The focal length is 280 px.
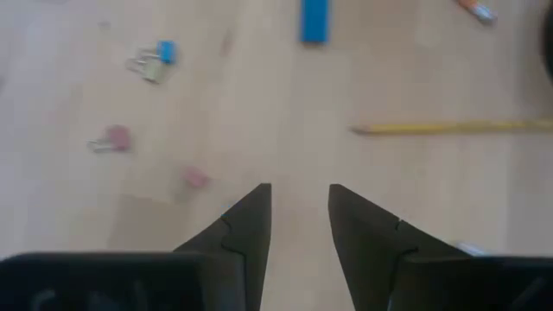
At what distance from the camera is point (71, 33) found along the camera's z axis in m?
0.195

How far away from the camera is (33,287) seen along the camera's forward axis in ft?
0.119

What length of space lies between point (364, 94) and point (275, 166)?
8.5 cm

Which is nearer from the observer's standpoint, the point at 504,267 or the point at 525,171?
the point at 504,267

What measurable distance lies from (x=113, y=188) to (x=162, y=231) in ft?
0.142

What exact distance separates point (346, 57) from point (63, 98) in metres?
0.202

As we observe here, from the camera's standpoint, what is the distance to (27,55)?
0.622ft

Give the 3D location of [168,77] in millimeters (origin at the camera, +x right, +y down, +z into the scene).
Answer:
(-76, -55, 198)

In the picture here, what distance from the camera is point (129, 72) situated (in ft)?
0.642

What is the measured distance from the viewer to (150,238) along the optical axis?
18.3 cm

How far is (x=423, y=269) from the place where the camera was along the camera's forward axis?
2.10 inches

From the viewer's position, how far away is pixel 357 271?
8.6cm

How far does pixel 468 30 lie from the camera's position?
22.1cm

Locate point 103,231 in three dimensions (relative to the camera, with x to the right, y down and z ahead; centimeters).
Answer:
(-11.1, 5.0, 18.1)

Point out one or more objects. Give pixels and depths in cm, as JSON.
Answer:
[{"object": "blue eraser", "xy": [314, 20], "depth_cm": 20.9}, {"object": "yellow pencil", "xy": [449, 128], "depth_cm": 21.1}]

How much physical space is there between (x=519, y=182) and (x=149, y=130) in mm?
276

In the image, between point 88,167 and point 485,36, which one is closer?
point 88,167

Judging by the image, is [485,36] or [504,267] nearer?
[504,267]
